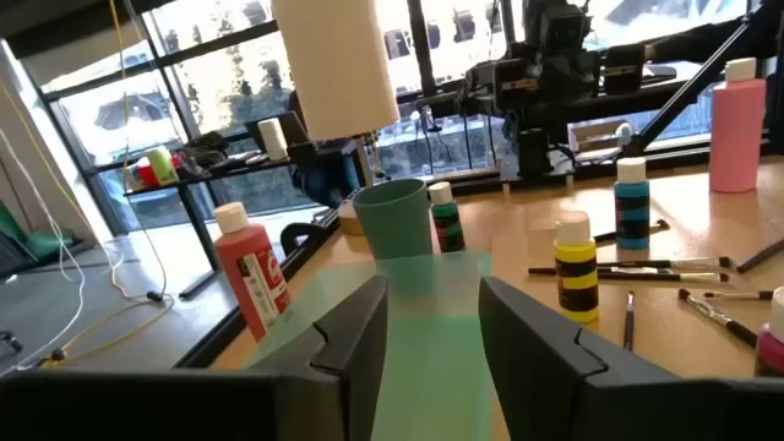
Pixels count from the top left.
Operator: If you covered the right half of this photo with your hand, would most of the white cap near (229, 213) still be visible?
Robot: yes
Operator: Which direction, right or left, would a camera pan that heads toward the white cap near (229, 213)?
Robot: left
